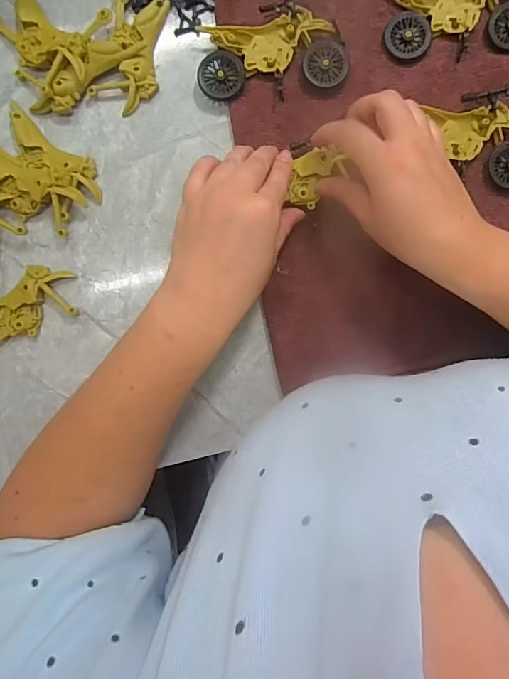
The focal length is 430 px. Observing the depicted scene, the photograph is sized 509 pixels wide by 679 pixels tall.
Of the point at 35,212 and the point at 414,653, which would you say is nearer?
the point at 414,653

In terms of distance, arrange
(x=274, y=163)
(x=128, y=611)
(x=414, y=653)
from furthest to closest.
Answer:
(x=274, y=163) > (x=128, y=611) > (x=414, y=653)

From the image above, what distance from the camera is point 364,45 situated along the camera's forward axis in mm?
320

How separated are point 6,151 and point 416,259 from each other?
330 mm

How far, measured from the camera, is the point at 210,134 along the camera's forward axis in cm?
34.2

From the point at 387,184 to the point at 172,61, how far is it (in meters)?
0.220

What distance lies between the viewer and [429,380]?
11.12 inches

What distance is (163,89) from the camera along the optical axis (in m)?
0.340

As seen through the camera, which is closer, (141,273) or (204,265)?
(204,265)

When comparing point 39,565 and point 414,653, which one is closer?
point 414,653

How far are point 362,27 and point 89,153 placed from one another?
0.813 ft

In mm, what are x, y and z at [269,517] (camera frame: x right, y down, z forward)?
(9, 91, 240)

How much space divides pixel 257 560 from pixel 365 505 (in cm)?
5.9

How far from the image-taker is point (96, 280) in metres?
0.358

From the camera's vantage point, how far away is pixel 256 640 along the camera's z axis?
0.198 m

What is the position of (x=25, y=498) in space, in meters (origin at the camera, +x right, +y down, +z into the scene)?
(-0.142, 0.096, 0.294)

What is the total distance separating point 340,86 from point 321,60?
0.97 inches

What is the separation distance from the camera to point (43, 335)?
0.366m

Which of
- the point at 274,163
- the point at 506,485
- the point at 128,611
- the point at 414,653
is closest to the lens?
the point at 414,653

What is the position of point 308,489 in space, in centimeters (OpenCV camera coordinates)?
(3.0, 7.9, 24.3)

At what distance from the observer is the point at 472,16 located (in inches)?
12.12

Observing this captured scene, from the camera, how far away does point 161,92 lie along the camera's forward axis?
34.1cm

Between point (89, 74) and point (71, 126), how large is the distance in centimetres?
4.4
